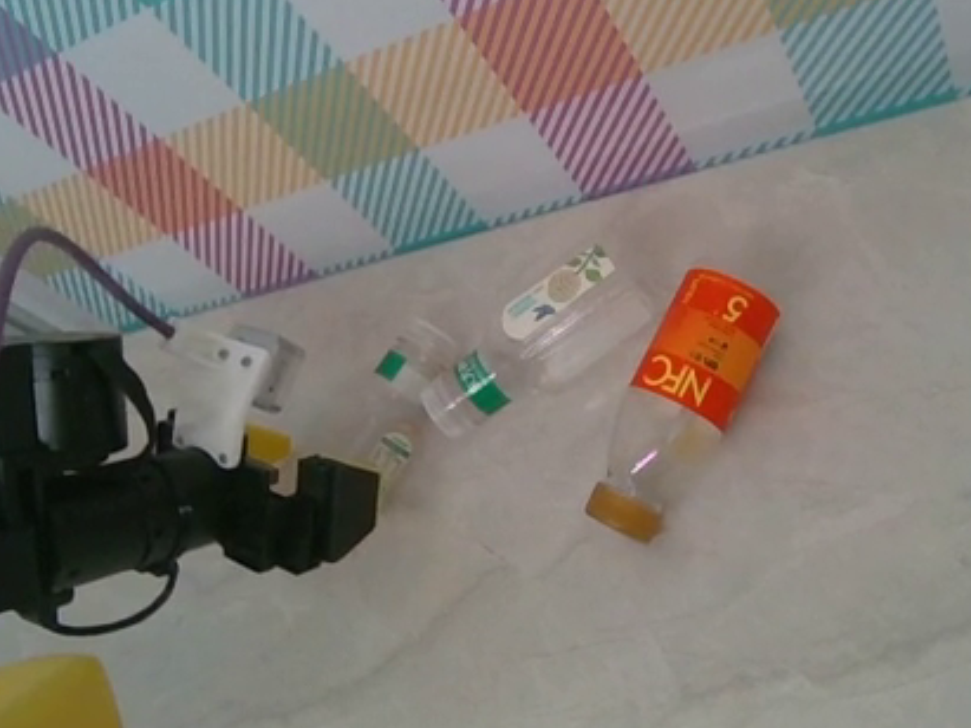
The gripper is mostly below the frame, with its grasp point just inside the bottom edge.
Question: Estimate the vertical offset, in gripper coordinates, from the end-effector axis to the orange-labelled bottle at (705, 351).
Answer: 147 millimeters down.

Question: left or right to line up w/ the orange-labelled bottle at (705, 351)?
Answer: right

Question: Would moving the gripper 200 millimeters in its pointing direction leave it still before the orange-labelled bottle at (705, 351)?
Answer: Yes.

